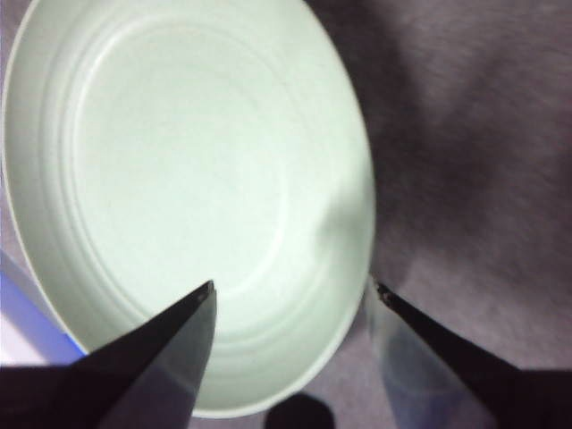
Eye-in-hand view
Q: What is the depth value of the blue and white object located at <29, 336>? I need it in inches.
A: 11.2
